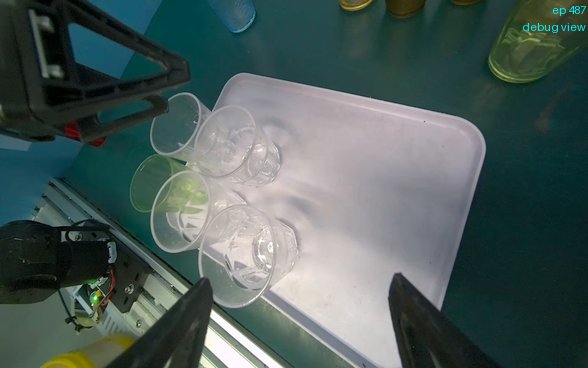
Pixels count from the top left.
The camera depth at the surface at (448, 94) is 25.5 cm.
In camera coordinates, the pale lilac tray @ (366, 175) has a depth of 25.9 cm.
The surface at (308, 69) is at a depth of 33.4 cm.
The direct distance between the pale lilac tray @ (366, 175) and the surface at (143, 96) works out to 23.0 cm.
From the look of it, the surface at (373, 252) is 23.4 cm from the camera.
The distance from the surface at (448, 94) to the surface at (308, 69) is 19.7 cm.
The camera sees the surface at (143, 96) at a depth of 13.2 cm.
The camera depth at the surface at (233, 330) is 26.7 cm.
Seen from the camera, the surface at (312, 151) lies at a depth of 29.0 cm.
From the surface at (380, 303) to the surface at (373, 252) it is 4.8 cm.
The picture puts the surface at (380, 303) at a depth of 22.0 cm.
